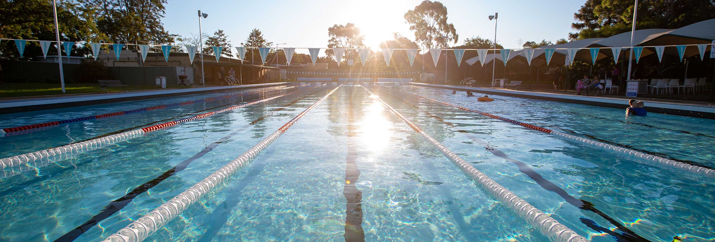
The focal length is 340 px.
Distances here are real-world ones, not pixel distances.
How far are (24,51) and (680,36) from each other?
3646 centimetres

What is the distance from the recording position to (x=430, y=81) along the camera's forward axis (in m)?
33.2

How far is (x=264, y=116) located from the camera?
8.25 metres

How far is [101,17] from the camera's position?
18.5m

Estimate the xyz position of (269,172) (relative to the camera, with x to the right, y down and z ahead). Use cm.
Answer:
(-95, 56, 364)

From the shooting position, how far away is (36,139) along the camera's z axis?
528cm

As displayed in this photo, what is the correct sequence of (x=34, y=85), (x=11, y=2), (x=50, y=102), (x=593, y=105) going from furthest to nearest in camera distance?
(x=34, y=85), (x=11, y=2), (x=593, y=105), (x=50, y=102)

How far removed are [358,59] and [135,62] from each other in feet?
120

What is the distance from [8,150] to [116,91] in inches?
452

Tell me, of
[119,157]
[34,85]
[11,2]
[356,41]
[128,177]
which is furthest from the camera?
[356,41]

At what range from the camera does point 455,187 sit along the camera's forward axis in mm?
3207

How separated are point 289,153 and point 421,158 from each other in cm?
172

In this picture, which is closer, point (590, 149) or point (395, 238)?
point (395, 238)

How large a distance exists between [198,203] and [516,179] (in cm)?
300

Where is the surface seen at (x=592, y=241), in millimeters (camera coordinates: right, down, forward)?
(1541, 792, 2201)

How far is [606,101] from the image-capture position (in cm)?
1030

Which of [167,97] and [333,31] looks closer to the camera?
[167,97]

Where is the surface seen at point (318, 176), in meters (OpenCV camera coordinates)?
(-0.40, 0.57, 3.47)

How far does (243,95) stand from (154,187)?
43.0 feet

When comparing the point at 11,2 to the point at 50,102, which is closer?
the point at 50,102

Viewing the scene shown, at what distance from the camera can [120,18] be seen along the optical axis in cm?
2323

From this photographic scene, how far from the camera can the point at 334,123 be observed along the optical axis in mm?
6996

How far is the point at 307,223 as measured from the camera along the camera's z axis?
2463 millimetres
